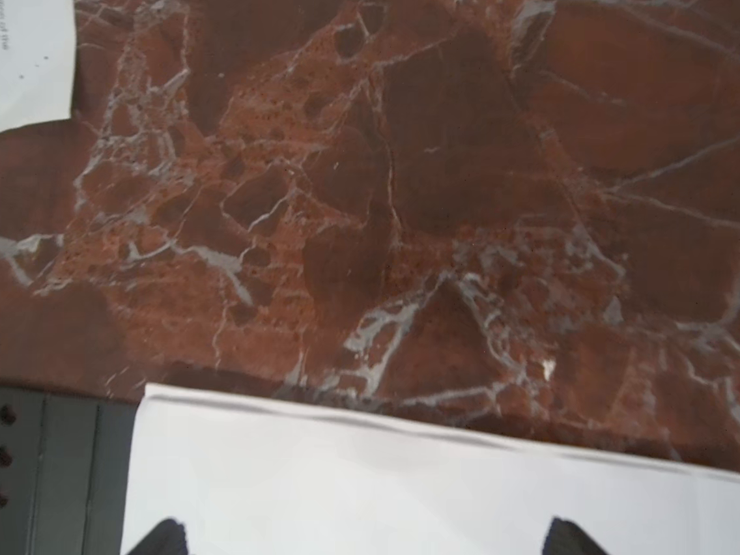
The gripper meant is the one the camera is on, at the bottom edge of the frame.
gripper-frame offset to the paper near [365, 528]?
0.4cm right, 5.4cm down, 4.3cm forward
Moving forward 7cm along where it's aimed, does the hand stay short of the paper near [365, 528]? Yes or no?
No
